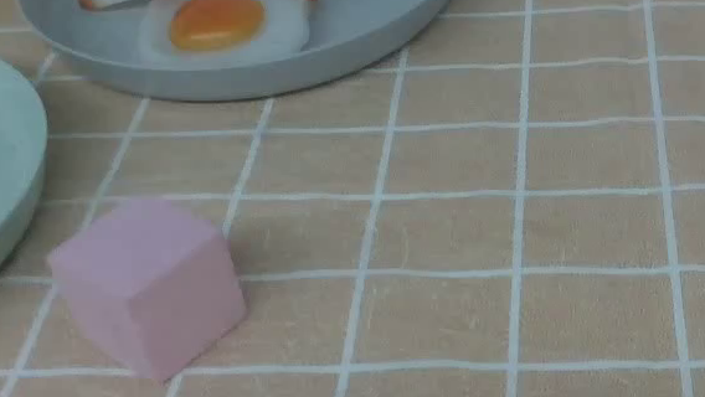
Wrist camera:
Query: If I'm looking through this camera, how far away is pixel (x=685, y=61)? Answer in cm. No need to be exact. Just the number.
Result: 43
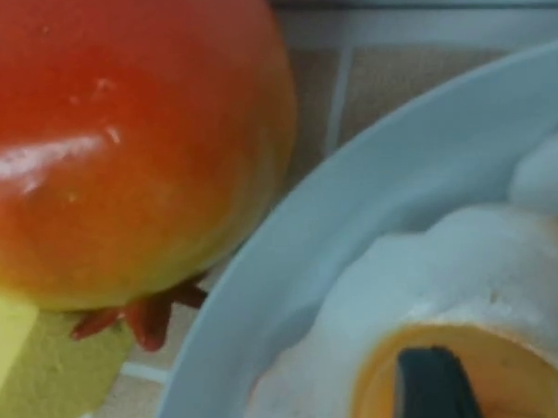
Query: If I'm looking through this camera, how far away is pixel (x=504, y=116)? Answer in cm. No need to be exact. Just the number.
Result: 16
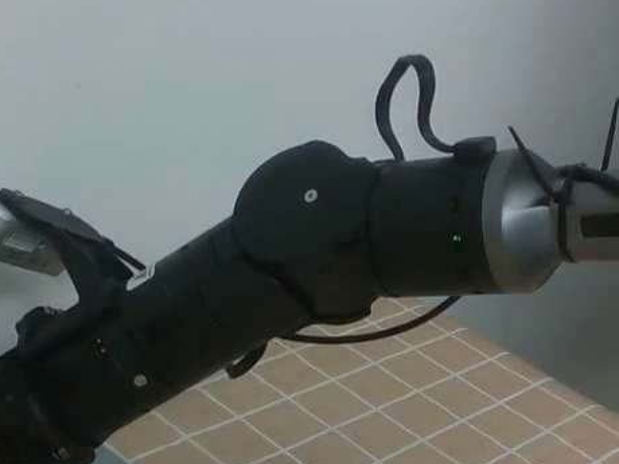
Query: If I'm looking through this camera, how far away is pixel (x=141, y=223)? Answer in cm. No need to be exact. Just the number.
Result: 74
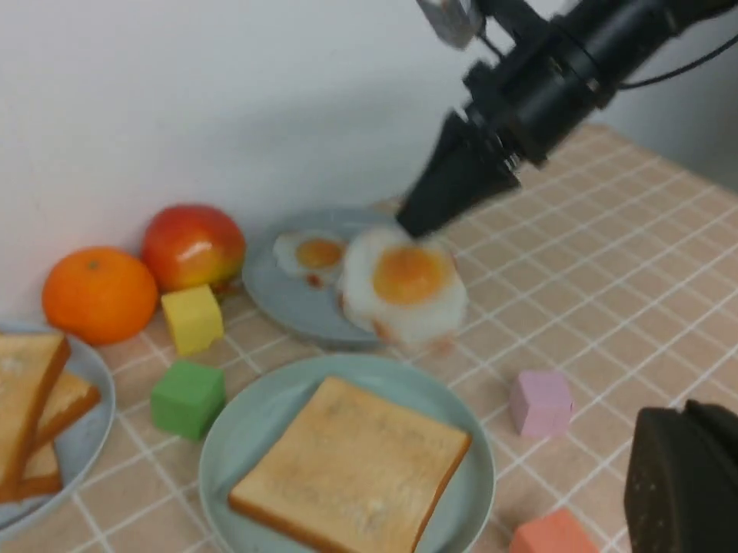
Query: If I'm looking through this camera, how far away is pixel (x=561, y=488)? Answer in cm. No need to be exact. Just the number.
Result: 47
